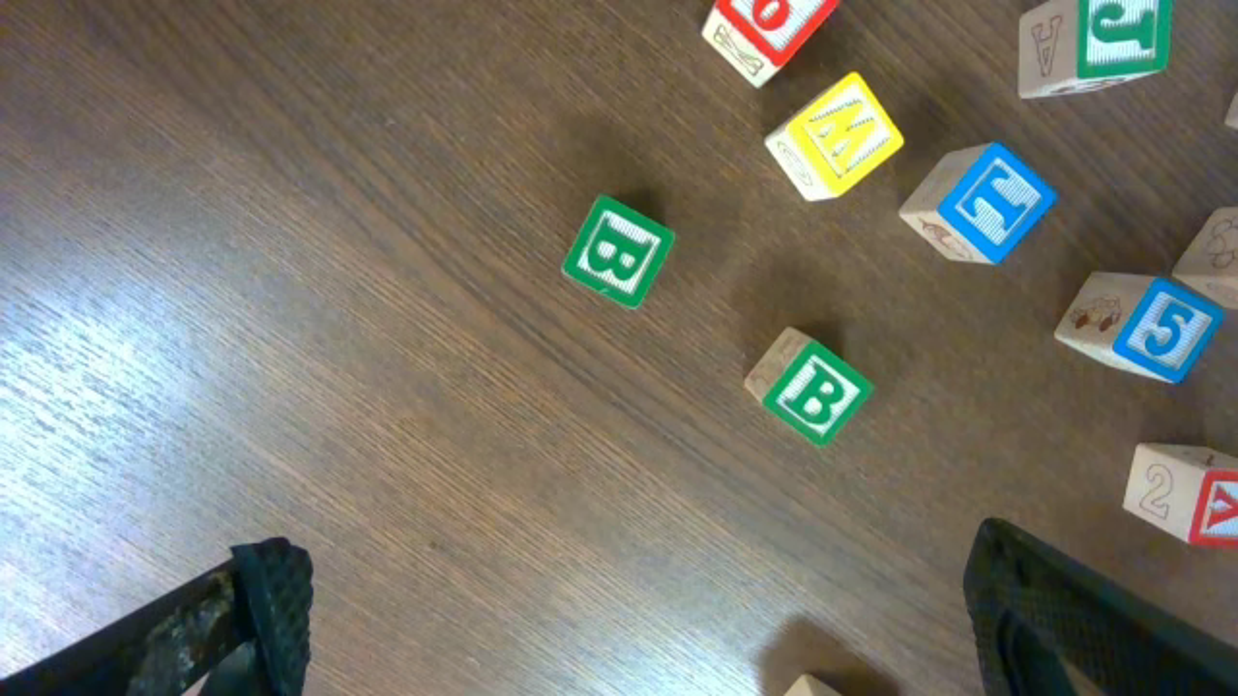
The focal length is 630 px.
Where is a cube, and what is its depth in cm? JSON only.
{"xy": [1142, 325], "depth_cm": 22.0}
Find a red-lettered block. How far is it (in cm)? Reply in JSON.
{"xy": [745, 37], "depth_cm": 20.4}
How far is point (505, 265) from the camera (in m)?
0.24
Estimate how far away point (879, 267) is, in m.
0.25
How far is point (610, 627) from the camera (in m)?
0.28
